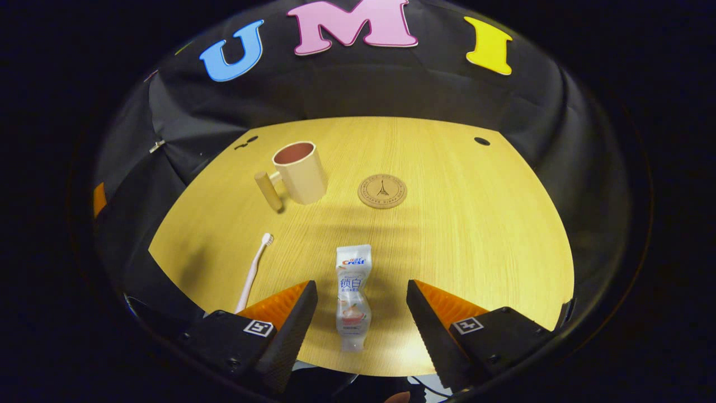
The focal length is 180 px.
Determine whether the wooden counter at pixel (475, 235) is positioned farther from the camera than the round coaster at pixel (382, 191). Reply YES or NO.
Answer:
NO.
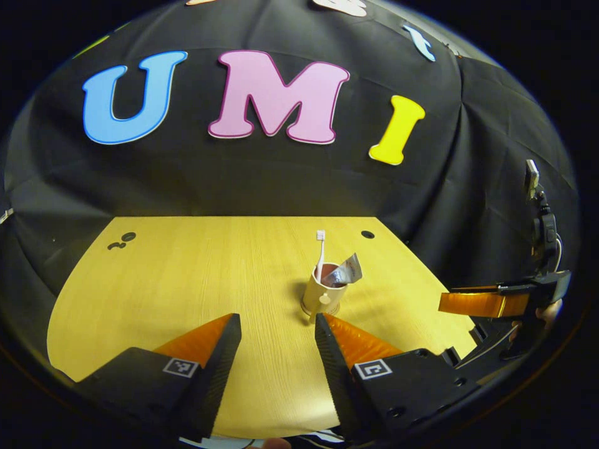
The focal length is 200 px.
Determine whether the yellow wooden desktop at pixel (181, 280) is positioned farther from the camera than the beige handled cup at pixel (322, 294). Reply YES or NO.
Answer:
YES.
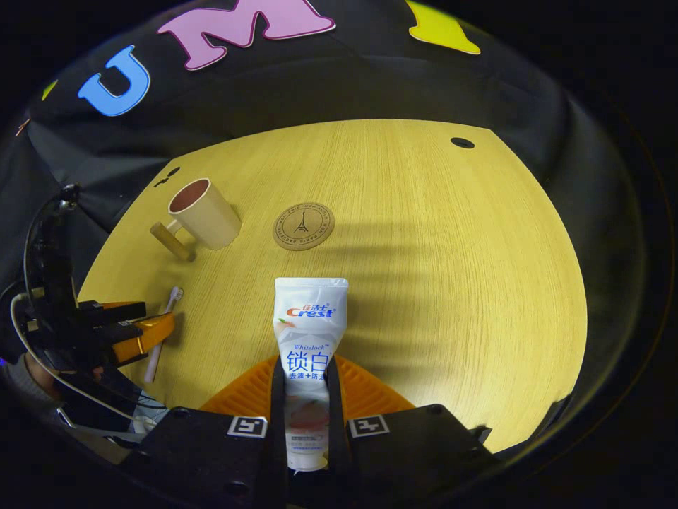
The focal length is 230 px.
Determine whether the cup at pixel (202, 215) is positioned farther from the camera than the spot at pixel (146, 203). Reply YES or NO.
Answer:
NO.
